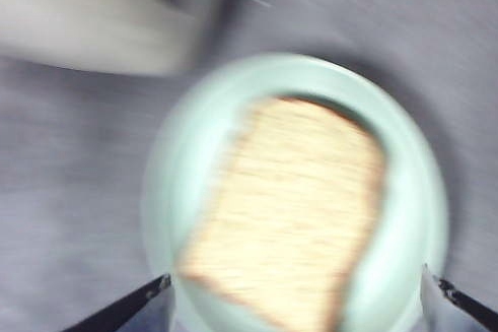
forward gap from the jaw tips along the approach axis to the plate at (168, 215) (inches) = 7.4
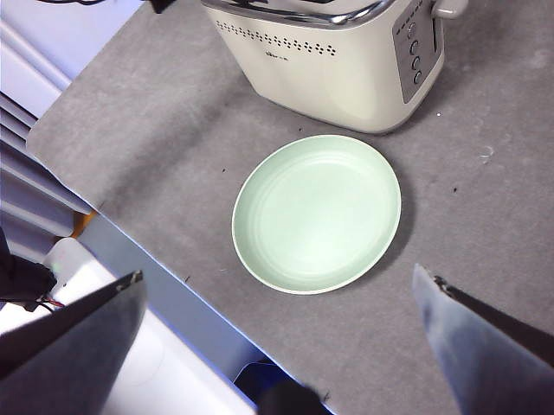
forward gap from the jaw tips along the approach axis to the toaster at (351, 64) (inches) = 10.9
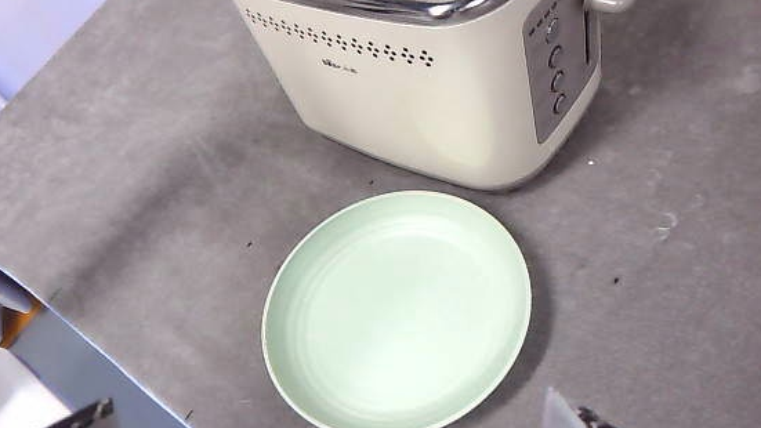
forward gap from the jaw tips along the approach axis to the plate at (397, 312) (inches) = 12.2
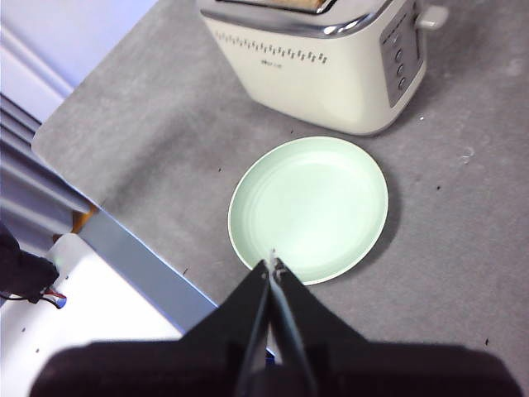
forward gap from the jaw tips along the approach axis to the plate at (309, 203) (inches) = 12.5
